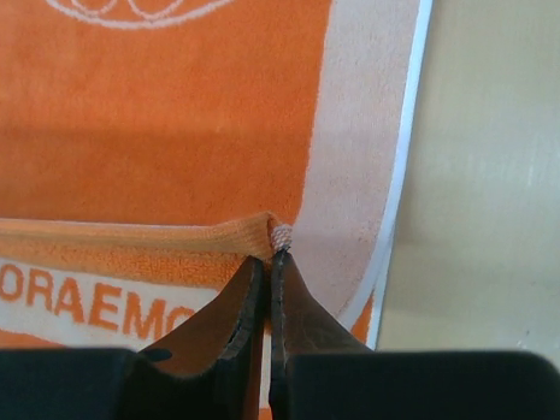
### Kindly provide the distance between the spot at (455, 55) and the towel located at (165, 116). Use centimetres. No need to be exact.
16 centimetres

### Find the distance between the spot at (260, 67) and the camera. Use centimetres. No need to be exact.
26 centimetres

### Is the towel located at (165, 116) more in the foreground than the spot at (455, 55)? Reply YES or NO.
NO

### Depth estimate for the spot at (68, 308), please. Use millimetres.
306 millimetres

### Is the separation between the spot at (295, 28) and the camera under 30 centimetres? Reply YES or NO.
YES

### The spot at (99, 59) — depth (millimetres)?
289 millimetres

